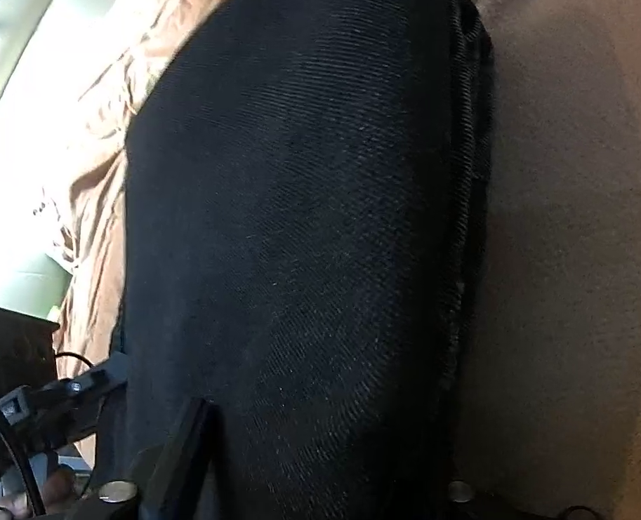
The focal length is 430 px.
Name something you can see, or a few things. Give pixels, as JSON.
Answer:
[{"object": "pants", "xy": [291, 218]}]

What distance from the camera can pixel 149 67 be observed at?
0.709 metres

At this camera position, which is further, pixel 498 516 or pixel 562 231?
pixel 562 231

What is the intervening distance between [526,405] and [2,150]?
4.444 ft

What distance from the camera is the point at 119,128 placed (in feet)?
2.280

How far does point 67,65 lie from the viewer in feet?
3.556

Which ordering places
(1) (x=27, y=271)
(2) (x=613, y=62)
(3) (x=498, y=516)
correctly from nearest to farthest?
(3) (x=498, y=516) < (2) (x=613, y=62) < (1) (x=27, y=271)

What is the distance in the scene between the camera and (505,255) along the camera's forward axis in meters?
0.121

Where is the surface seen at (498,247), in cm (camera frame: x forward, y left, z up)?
(12.3, -5.2, 0.4)

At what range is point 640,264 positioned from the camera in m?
0.086

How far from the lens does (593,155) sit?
10.3cm

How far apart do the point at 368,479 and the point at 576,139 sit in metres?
0.103

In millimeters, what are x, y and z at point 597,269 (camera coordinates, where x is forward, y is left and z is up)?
(95, -68, -1)

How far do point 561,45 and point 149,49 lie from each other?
0.806m

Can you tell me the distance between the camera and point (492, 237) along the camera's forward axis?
0.126 meters

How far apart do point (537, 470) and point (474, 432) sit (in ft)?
0.076

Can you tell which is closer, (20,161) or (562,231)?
(562,231)

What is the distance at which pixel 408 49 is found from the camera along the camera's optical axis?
0.283 feet
